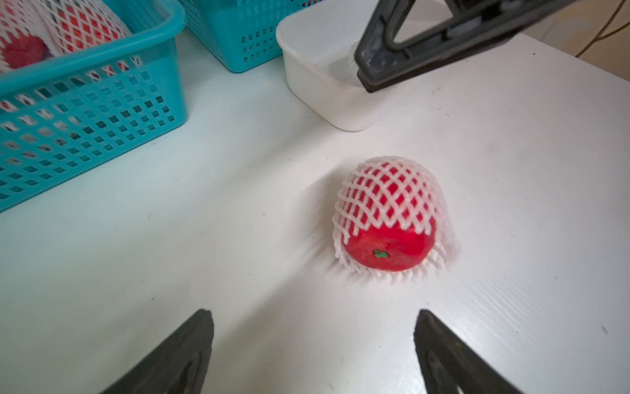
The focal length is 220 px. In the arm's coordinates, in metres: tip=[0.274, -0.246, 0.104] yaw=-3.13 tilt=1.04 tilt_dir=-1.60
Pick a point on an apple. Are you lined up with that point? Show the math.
Apple: pixel (389, 249)
Spot straight below the gripper: (306, 332)
Error right in the image ≈ 0.052 m
Error up in the image ≈ 0.041 m
Image right, in the arm's axes = (cos(yaw), sin(yaw)) = (cos(-3.13), sin(-3.13)) = (-1.000, -0.012)
Image up, in the arm's axes = (-sin(yaw), cos(yaw)) = (0.012, -1.000)
Move = error right × image right + error up × image up = 0.052 × (-1.000, -0.012) + 0.041 × (0.012, -1.000) = (-0.052, -0.042) m
New position = tip + move = (0.274, -0.246) + (-0.052, -0.042) = (0.222, -0.288) m
Distance to move = √((-0.052)² + (-0.042)²) = 0.067 m
Lined up (within 0.02 m)? 0.067 ≥ 0.02, so no
